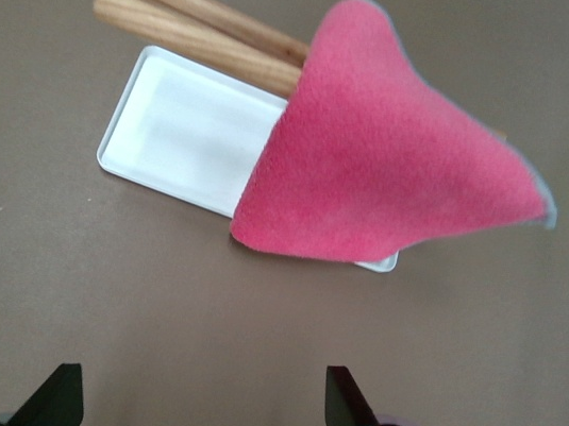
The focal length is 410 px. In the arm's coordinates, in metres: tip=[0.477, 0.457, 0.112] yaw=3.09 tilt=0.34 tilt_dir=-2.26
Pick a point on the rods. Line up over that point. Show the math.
Rods: at (198, 27)
Spot straight below the gripper: (181, 341)
Error right in the image ≈ -0.004 m
Error up in the image ≈ 0.147 m
Image right, in the arm's axes = (cos(yaw), sin(yaw)) = (cos(3.09), sin(3.09)) = (-0.999, 0.052)
Image up, in the arm's axes = (-sin(yaw), cos(yaw)) = (-0.052, -0.999)
Move = error right * image right + error up * image up = -0.004 * (-0.999, 0.052) + 0.147 * (-0.052, -0.999) = (-0.004, -0.147) m
Goal = tip + move = (0.477, 0.457) + (-0.004, -0.147) = (0.473, 0.310) m
Distance to move = sqrt((-0.004)^2 + (-0.147)^2) = 0.147 m
Lined up before moving (within 0.02 m)? 0.147 >= 0.02, so no
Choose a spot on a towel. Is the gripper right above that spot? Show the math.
Towel: at (388, 160)
Spot straight below the gripper: (181, 341)
Error right in the image ≈ 0.075 m
Error up in the image ≈ 0.084 m
Image right, in the arm's axes = (cos(yaw), sin(yaw)) = (cos(3.09), sin(3.09)) = (-0.999, 0.052)
Image up, in the arm's axes = (-sin(yaw), cos(yaw)) = (-0.052, -0.999)
Move = error right * image right + error up * image up = 0.075 * (-0.999, 0.052) + 0.084 * (-0.052, -0.999) = (-0.079, -0.080) m
Goal = tip + move = (0.477, 0.457) + (-0.079, -0.080) = (0.398, 0.377) m
Distance to move = sqrt((-0.079)^2 + (-0.080)^2) = 0.112 m
Lined up (within 0.02 m)? 0.112 >= 0.02, so no
